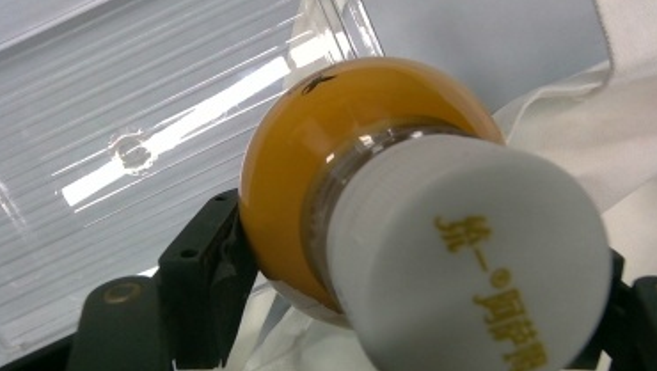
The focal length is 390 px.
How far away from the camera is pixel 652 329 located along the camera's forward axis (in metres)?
0.06

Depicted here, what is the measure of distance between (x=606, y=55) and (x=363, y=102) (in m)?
0.21

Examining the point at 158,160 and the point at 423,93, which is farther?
the point at 158,160

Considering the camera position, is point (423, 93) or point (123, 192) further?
point (123, 192)

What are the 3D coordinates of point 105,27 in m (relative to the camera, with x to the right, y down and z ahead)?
(-0.116, -0.082, 0.201)

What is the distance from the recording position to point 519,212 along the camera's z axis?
0.05m

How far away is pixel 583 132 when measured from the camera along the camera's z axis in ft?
0.54

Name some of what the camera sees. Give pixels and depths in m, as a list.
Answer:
- white cap [478,268]: 0.050 m

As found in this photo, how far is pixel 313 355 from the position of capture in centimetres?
21.5

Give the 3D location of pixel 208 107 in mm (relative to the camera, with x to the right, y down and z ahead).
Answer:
(-65, -42, 210)

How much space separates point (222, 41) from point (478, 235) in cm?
19.2

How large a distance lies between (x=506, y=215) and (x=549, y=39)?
213 millimetres

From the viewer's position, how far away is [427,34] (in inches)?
8.33

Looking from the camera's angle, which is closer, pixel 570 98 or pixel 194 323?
pixel 194 323

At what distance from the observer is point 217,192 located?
218 mm

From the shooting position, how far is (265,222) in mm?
84

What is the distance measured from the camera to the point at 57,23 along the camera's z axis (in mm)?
199

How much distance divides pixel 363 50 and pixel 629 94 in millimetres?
128
